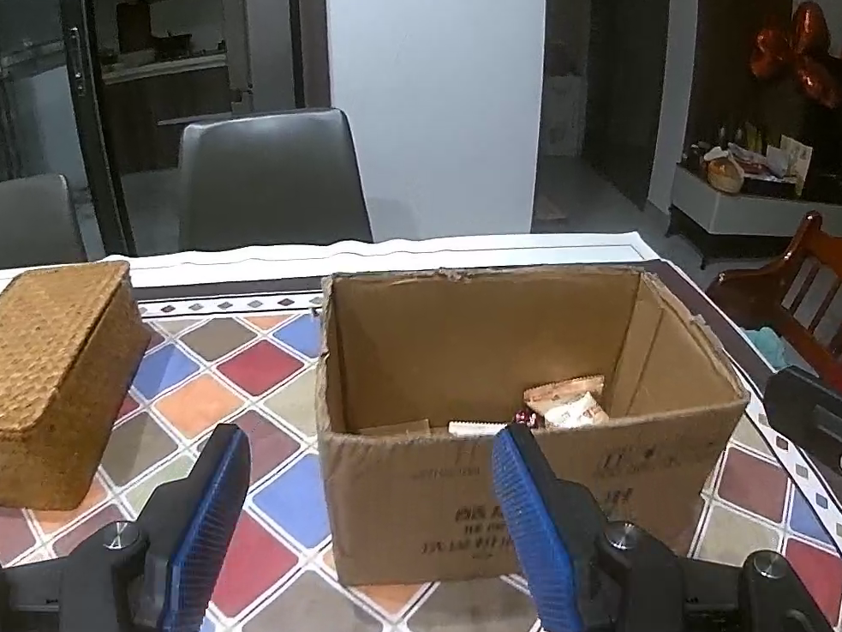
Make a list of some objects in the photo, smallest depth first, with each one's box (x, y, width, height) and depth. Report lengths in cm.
cardboard box: [317, 266, 430, 319], 38.3 cm
black chair: [180, 109, 192, 141], 107.5 cm
red balloon: [749, 27, 44, 53], 176.7 cm

